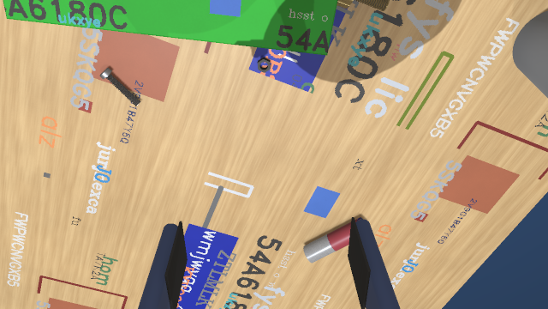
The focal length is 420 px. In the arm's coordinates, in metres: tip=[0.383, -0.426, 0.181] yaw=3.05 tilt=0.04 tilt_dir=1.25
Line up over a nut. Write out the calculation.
Nut: pixel (264, 69)
Going straight down, the gripper lands at: (266, 66)
Gap right in the image ≈ -0.001 m
Gap up in the image ≈ -0.001 m
Image right, in the arm's axes = (cos(yaw), sin(yaw)) = (cos(3.05), sin(3.05)) = (-0.996, 0.091)
Image up, in the arm's axes = (-sin(yaw), cos(yaw)) = (-0.091, -0.996)
Move = gap right * image right + gap up * image up = -0.001 * (-0.996, 0.091) + (-0.001) * (-0.091, -0.996) = (0.001, 0.001) m
New position = tip + move = (0.383, -0.426) + (0.001, 0.001) = (0.384, -0.425) m
Length of the move = sqrt(0.001^2 + 0.001^2) = 0.001 m
Already lined up (within 0.02 m)? 0.001 < 0.02, so yes
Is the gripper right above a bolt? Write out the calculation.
Bolt: pixel (120, 87)
Going straight down, the gripper lands at: (266, 66)
Gap right in the image ≈ -0.114 m
Gap up in the image ≈ -0.013 m
Image right, in the arm's axes = (cos(yaw), sin(yaw)) = (cos(3.05), sin(3.05)) = (-0.996, 0.091)
Image up, in the arm's axes = (-sin(yaw), cos(yaw)) = (-0.091, -0.996)
Move = gap right * image right + gap up * image up = -0.114 * (-0.996, 0.091) + (-0.013) * (-0.091, -0.996) = (0.115, 0.003) m
New position = tip + move = (0.383, -0.426) + (0.115, 0.003) = (0.498, -0.423) m
Length of the move = sqrt(0.115^2 + 0.003^2) = 0.115 m
Lined up (within 0.02 m)? 0.115 >= 0.02, so no
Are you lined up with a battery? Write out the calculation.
Battery: pixel (328, 243)
Going straight down, the gripper lands at: (266, 66)
Gap right in the image ≈ 0.057 m
Gap up in the image ≈ -0.172 m
Image right, in the arm's axes = (cos(yaw), sin(yaw)) = (cos(3.05), sin(3.05)) = (-0.996, 0.091)
Image up, in the arm's axes = (-sin(yaw), cos(yaw)) = (-0.091, -0.996)
Move = gap right * image right + gap up * image up = 0.057 * (-0.996, 0.091) + (-0.172) * (-0.091, -0.996) = (-0.041, 0.176) m
New position = tip + move = (0.383, -0.426) + (-0.041, 0.176) = (0.342, -0.250) m
Length of the move = sqrt((-0.041)^2 + 0.176^2) = 0.181 m
Lined up (within 0.02 m)? 0.181 >= 0.02, so no
